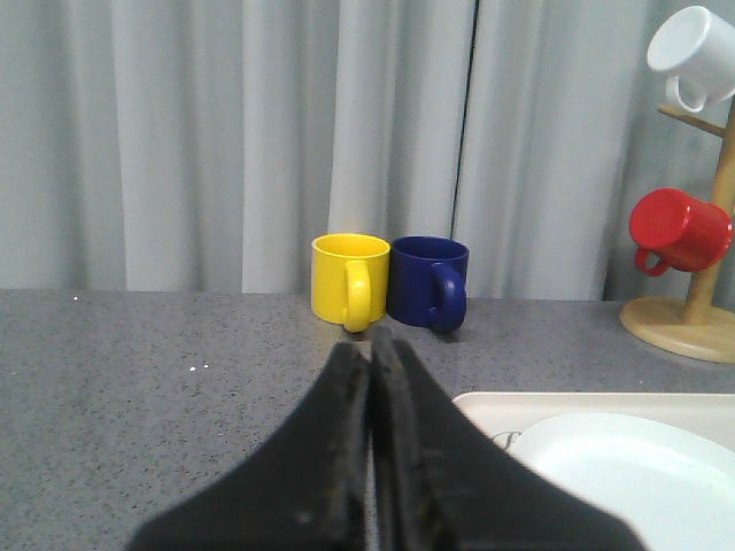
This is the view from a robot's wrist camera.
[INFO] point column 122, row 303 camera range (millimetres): 655
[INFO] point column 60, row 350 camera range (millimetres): 542
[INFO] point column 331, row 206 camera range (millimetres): 679
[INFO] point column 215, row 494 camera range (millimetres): 64
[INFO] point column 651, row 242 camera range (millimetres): 567
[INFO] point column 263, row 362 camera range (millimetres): 536
